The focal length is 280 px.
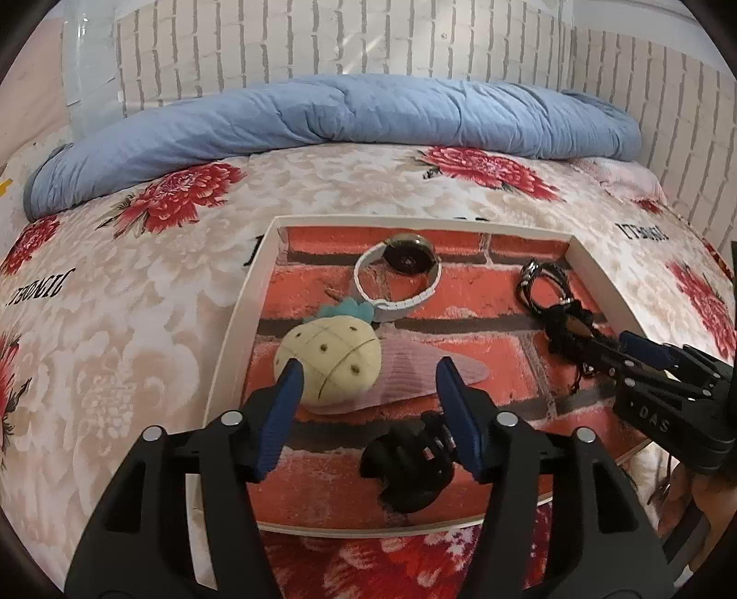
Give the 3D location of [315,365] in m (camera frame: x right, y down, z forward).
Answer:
(-0.026, 0.035, 0.134)

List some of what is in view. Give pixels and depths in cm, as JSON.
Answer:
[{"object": "pink hair clip", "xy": [414, 373], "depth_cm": 15.6}, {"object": "shallow white tray", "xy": [239, 317], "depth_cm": 17.0}, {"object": "pineapple charm", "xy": [330, 364], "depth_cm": 13.3}, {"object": "white watch", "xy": [396, 285], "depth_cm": 23.6}, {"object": "bed", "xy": [152, 295], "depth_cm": 21.7}]

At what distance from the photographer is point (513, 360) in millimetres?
185

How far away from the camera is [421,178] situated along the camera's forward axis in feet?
1.358

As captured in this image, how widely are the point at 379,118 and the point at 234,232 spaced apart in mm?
403

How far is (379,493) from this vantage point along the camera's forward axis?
0.122m

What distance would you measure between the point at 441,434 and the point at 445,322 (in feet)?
0.365

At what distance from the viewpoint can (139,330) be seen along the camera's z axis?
18.6cm

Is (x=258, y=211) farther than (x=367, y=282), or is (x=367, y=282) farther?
(x=258, y=211)

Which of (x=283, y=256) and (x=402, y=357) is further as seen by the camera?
(x=283, y=256)

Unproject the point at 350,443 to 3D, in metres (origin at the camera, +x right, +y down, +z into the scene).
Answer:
(-0.010, 0.083, 0.143)

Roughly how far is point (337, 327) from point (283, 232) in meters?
0.147

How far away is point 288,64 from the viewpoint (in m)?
0.687

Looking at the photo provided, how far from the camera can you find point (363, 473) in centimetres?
12.6

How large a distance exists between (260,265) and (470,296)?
0.175 m

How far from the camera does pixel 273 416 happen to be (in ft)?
0.260

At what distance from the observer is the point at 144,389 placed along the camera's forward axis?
150 mm

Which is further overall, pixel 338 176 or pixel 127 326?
pixel 338 176
